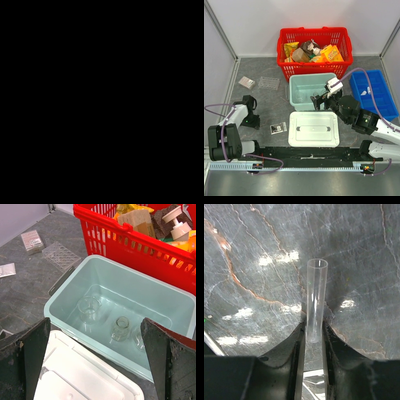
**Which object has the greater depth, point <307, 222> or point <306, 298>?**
Point <306, 298>

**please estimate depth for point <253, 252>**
11.5 cm

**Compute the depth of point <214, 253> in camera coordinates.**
12.0 cm

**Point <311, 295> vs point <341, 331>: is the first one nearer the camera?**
Yes

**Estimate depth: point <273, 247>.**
11.1 cm

